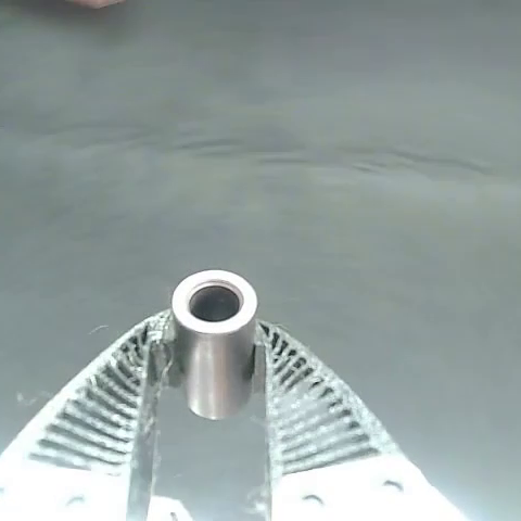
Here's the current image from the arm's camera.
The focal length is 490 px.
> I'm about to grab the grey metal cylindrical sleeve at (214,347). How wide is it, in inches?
0.8 in
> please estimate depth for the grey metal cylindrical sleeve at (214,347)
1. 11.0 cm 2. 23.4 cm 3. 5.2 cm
1. 11.0 cm
